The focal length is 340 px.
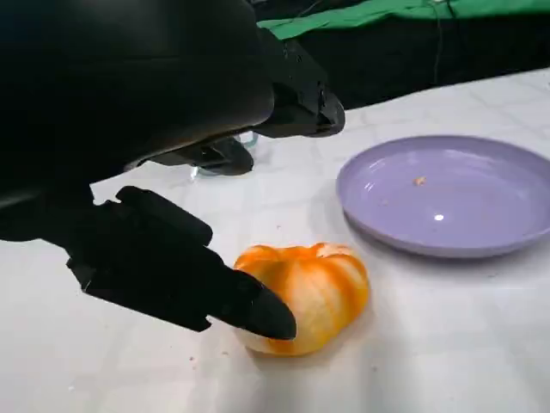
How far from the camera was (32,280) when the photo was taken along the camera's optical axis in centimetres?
34.0

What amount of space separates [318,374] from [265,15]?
0.964 meters

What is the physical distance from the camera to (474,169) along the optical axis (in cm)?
35.3

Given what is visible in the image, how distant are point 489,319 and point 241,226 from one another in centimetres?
22.9

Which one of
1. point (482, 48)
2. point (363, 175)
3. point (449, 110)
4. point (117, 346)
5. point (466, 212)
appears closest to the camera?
point (117, 346)

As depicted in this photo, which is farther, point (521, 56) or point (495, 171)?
point (521, 56)

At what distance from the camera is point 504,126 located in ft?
1.448

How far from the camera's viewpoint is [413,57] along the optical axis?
80.8 centimetres

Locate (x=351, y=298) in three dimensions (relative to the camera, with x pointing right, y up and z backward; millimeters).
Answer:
(45, -58, -215)

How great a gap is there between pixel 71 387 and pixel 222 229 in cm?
18.2

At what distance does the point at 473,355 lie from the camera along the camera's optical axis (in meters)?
0.204

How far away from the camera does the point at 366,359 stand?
8.43 inches

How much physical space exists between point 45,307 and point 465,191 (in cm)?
41.1

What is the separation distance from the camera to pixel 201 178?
1.518 ft

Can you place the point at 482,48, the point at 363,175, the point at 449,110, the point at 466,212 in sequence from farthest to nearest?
the point at 482,48 > the point at 449,110 > the point at 363,175 > the point at 466,212

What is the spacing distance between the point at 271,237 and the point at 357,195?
0.098 m

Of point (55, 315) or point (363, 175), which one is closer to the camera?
point (55, 315)

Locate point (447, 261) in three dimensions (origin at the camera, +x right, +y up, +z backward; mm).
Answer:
(134, -43, -269)

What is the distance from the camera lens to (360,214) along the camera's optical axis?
325 mm

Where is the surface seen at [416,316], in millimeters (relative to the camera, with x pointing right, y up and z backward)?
(95, -75, -233)

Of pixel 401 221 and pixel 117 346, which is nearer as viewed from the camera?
pixel 117 346

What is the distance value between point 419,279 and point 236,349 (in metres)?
0.146

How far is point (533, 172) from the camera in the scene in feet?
1.024
